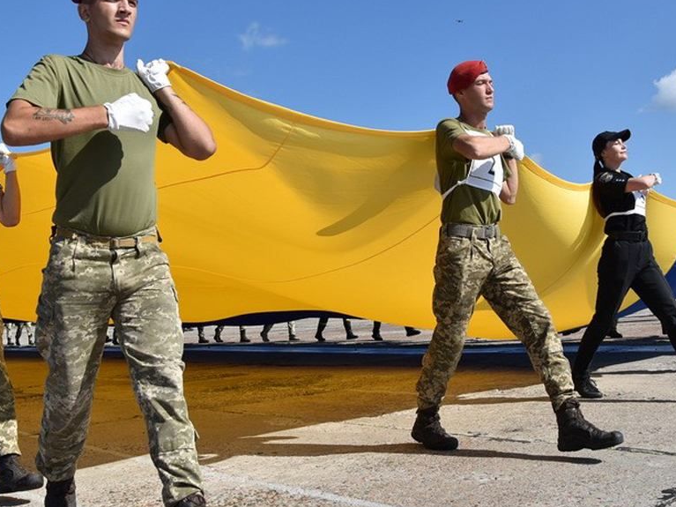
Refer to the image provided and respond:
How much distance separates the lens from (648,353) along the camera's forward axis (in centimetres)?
782

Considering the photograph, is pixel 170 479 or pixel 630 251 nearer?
pixel 170 479

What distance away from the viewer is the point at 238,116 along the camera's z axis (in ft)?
15.5

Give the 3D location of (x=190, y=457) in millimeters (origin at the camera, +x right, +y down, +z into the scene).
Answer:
(-466, 644, 2363)

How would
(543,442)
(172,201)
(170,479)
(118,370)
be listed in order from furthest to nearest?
1. (118,370)
2. (172,201)
3. (543,442)
4. (170,479)

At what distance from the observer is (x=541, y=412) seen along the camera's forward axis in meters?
4.76

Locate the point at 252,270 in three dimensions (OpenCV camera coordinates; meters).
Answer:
(-0.74, 0.14, 6.42)

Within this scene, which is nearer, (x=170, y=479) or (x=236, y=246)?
(x=170, y=479)

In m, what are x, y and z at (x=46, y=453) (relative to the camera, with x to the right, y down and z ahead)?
(-1.02, 0.70, 2.60)

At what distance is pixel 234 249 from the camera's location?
6250mm

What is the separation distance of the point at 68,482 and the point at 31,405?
4.29 metres

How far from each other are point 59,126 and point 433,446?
8.02ft

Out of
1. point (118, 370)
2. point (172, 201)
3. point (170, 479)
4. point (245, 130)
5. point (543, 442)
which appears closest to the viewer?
point (170, 479)

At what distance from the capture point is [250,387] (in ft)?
23.3

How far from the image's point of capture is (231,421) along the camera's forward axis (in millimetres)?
5068

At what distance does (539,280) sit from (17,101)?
497cm

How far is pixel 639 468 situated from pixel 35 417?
4.37 meters

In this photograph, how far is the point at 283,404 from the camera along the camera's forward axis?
19.1ft

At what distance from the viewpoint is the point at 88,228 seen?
250cm

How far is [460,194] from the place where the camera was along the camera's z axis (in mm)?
3909

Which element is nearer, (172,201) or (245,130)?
(245,130)

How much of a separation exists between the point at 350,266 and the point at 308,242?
482mm

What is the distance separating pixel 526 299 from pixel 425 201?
1778mm
